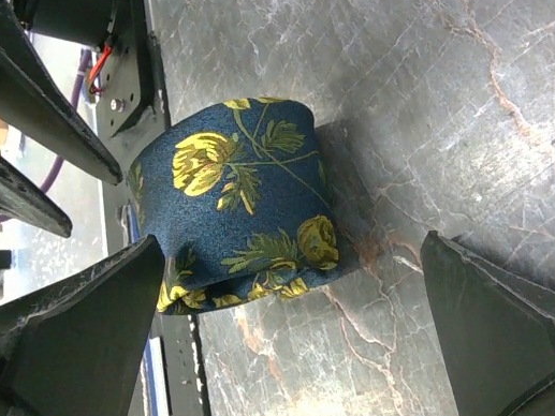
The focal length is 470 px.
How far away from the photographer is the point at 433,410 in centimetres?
15.2

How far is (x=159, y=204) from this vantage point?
0.160 metres

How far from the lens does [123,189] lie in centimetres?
35.2

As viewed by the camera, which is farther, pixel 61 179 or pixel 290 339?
pixel 61 179

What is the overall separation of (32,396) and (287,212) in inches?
3.54

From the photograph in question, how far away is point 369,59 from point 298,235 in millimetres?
76

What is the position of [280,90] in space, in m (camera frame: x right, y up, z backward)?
(0.002, 0.055, -0.217)

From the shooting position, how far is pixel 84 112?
431 millimetres

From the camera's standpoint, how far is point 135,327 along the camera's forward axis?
127 millimetres

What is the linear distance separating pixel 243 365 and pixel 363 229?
10.5 cm

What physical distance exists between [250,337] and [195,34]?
0.182 meters

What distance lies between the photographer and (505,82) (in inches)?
5.28

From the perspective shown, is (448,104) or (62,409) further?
(448,104)

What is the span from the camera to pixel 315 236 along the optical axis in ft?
0.508

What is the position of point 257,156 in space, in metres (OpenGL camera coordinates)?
(-0.007, 0.017, -0.155)

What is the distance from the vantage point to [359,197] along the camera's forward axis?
0.584 ft

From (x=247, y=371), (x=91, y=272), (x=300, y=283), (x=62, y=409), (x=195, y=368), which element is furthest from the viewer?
(x=195, y=368)

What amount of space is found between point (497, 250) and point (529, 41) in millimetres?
61

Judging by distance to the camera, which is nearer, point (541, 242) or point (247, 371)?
point (541, 242)

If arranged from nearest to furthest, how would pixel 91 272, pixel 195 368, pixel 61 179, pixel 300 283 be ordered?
pixel 91 272 < pixel 300 283 < pixel 195 368 < pixel 61 179

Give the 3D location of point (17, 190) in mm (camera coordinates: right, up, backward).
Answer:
(-92, 6, -167)

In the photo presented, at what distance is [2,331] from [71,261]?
16.40 inches

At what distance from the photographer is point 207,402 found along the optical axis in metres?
0.264
